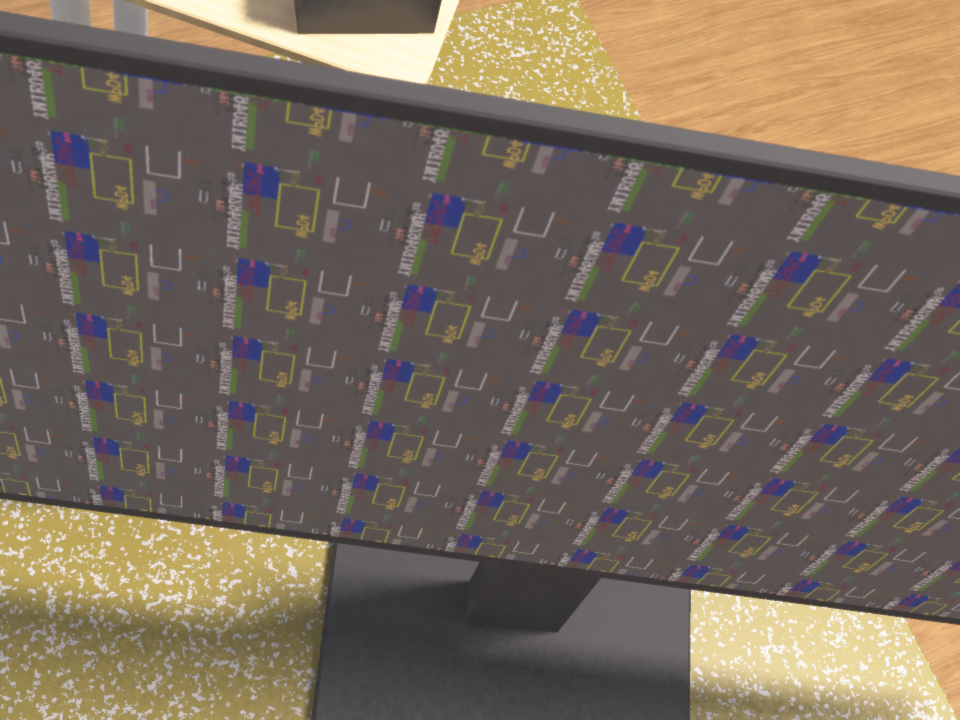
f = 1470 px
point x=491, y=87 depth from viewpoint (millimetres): 1053
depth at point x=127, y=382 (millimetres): 584
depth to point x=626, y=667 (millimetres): 868
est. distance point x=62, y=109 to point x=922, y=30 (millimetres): 2037
